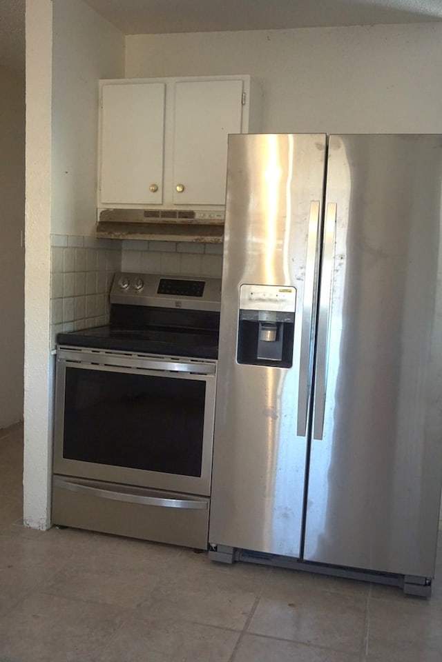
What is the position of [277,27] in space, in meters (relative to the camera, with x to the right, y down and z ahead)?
(0.28, -1.52, 3.11)

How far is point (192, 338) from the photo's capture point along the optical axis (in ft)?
9.65

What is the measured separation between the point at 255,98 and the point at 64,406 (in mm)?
1728

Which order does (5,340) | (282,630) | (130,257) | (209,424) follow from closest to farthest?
1. (282,630)
2. (209,424)
3. (130,257)
4. (5,340)

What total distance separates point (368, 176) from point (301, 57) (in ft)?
3.68

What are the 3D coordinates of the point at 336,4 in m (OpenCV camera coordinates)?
(0.52, -1.47, 2.79)

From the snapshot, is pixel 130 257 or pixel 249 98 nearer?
pixel 249 98

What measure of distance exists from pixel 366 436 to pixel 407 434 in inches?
6.1

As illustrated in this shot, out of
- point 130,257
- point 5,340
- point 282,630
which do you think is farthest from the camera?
point 5,340

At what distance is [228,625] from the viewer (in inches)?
87.1

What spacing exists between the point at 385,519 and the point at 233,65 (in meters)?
2.32

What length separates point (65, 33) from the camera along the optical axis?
2.74 metres

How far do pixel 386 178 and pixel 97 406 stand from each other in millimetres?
1565

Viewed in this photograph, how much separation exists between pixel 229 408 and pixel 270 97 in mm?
1639

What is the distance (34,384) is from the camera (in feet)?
9.36

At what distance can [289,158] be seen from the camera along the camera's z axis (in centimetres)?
239

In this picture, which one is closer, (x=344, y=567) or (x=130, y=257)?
(x=344, y=567)

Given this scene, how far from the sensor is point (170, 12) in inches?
116

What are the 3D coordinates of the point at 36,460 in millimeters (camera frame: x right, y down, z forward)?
(-856, 605, 2887)

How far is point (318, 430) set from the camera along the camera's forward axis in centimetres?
246

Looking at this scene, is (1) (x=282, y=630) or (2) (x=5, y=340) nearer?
(1) (x=282, y=630)

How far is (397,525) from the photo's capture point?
2.44m

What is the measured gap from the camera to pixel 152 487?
2.75 m
